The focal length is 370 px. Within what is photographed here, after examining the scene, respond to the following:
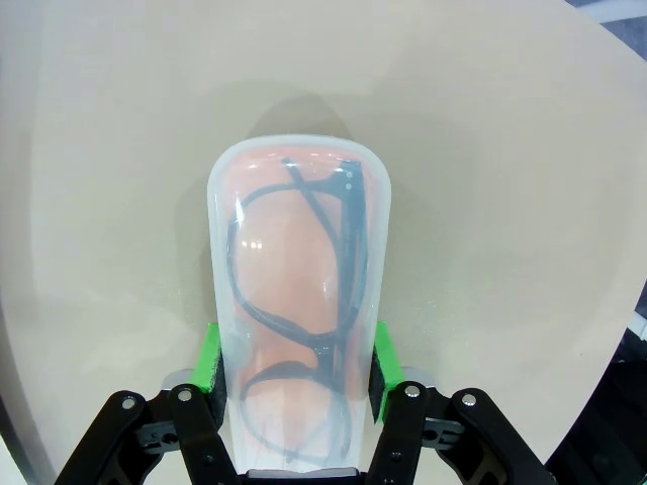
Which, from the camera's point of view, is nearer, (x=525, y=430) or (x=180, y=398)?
(x=180, y=398)

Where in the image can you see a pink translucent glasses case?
(296, 304)

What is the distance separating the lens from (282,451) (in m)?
0.14

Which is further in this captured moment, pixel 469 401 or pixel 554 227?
pixel 554 227

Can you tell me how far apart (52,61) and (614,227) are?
11.45 inches

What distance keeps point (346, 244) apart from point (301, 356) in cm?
4.3

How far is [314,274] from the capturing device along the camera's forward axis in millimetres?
121

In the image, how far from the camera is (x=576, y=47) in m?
0.12

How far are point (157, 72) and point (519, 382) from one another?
0.24 metres

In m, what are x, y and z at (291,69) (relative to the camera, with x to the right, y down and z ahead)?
(-0.012, -0.068, 0.126)

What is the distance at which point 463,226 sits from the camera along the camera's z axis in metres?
0.15

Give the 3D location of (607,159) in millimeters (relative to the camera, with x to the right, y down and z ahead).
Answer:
(145, -46, 143)

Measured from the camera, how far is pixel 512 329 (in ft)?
0.55

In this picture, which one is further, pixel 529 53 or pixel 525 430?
pixel 525 430

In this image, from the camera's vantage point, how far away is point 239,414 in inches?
5.22

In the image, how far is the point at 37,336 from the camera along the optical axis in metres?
0.15

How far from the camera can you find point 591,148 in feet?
0.46

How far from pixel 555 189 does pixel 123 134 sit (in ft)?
0.63
